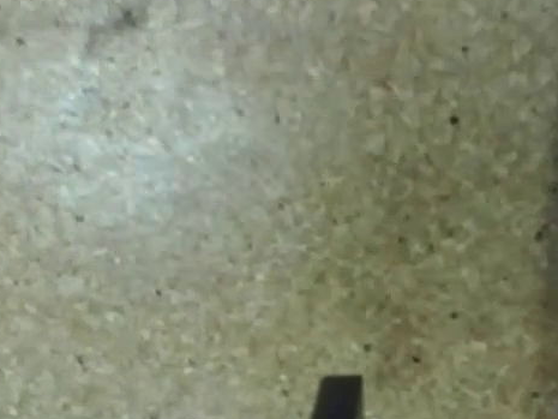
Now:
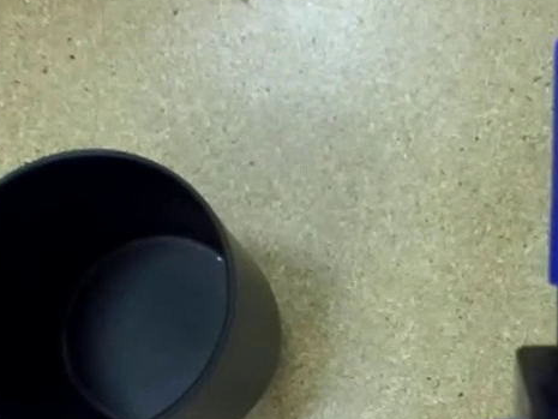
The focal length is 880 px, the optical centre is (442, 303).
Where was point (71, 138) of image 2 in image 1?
out of view
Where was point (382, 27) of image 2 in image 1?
out of view
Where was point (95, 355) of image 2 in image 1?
out of view
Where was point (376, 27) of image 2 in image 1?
out of view
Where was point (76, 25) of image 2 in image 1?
out of view
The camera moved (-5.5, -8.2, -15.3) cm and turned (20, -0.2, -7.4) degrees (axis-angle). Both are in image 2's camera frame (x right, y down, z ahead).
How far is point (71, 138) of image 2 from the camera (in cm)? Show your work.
In image 1: out of view, so can't triangulate
Depth by eye ≈ 35.6 cm
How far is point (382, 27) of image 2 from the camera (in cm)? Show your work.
In image 1: out of view, so can't triangulate
Depth by eye ≈ 36.5 cm
